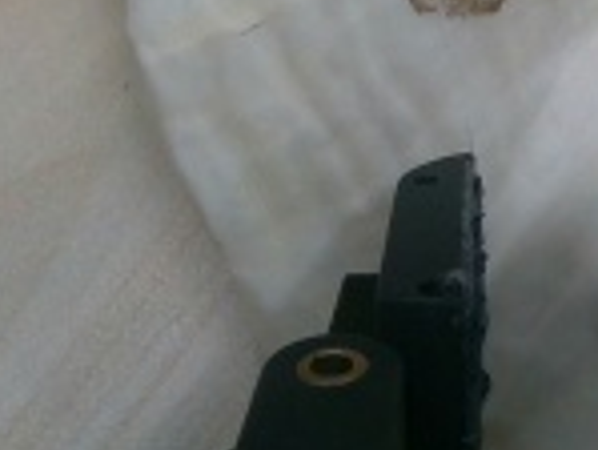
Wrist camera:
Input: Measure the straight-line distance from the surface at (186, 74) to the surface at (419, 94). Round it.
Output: 1 inch
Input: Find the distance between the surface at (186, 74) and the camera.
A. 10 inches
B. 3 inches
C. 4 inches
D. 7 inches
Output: C
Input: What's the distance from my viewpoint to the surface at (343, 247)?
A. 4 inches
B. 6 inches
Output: A
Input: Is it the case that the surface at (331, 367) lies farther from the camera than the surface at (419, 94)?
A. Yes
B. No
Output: B
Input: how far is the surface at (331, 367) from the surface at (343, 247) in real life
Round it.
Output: 1 inch
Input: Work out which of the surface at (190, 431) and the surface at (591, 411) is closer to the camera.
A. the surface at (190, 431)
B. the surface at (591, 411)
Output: B
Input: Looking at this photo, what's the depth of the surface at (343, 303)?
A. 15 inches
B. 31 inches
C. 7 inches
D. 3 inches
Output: D
